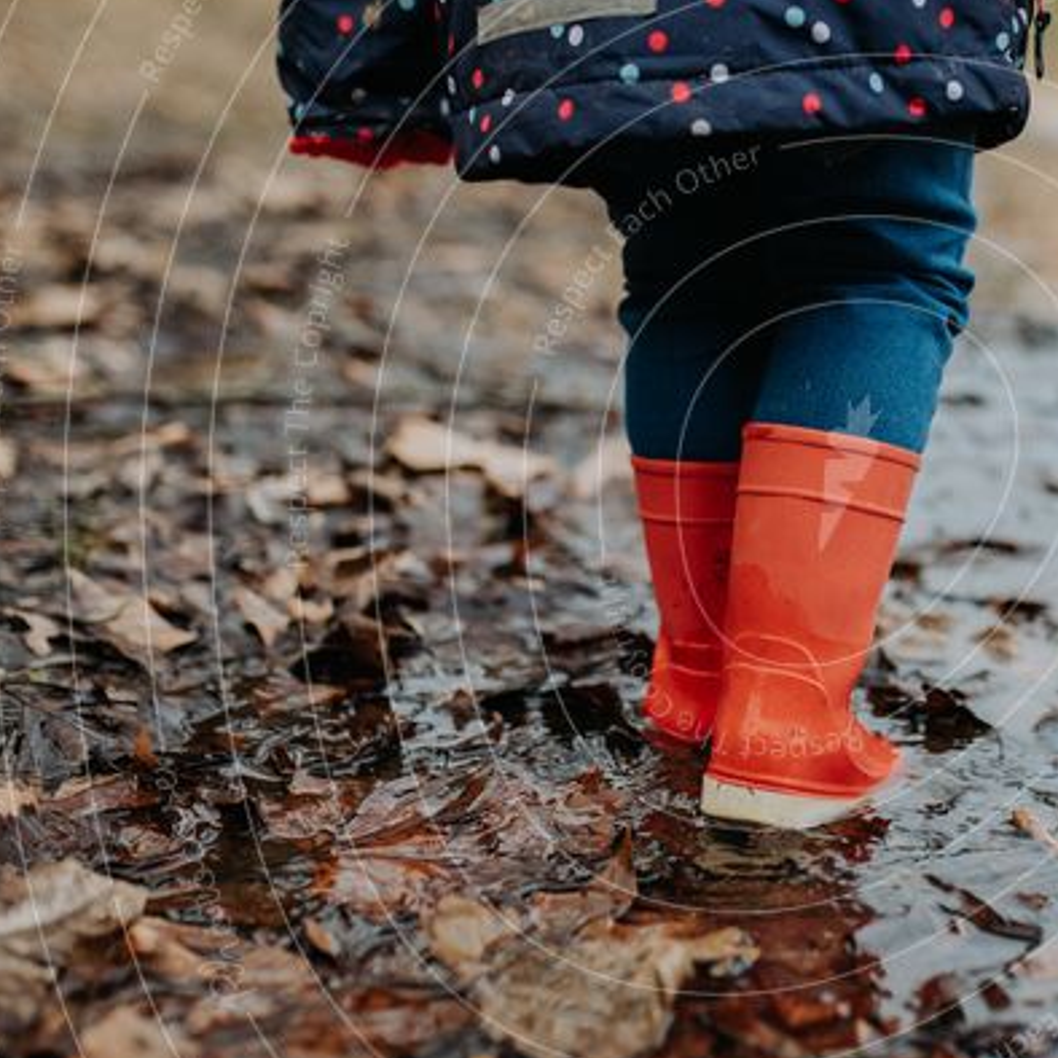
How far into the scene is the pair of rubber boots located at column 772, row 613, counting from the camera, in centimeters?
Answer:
Its depth is about 111.6 cm.
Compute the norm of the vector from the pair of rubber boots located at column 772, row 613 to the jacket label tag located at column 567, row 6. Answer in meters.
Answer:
About 0.290 m.
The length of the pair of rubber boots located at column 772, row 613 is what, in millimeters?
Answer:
Maybe 186 mm.
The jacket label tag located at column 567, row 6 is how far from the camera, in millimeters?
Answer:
The jacket label tag located at column 567, row 6 sits about 1055 mm away.
